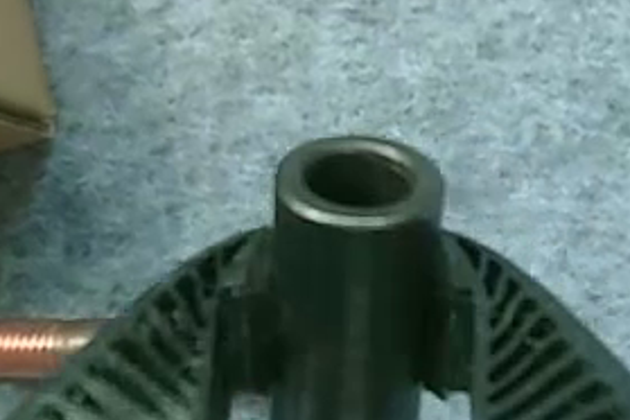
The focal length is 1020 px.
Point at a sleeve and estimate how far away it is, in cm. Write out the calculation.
Location: (353, 339)
Edge pixels: (278, 303), (443, 306)
Size in pixels = √((443 - 278)² + (306 - 303)²) = 165 px
Physical size ≈ 1.9 cm
Depth = focal length · physical size / size in pixels = 1020 · 1.9 / 165 = 11.7 cm
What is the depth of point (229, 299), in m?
0.11
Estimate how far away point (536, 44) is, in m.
0.18
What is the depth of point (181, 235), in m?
0.17
